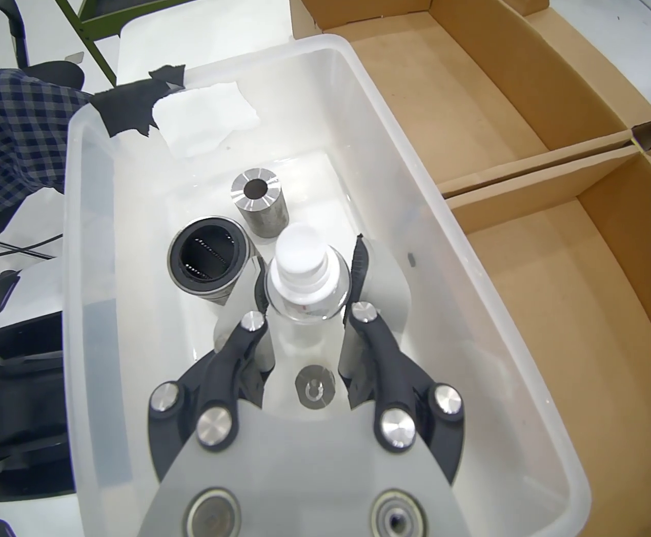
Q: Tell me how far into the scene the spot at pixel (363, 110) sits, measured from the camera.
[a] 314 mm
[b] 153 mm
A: b
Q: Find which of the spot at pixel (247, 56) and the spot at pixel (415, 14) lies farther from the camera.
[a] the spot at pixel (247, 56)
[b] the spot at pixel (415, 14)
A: b
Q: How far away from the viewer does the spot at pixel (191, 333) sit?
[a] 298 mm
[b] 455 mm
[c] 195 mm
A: c
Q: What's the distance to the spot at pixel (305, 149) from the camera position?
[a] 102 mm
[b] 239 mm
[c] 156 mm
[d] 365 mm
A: b
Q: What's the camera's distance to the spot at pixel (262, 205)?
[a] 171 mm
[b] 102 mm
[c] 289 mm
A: a
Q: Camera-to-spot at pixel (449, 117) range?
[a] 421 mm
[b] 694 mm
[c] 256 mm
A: c
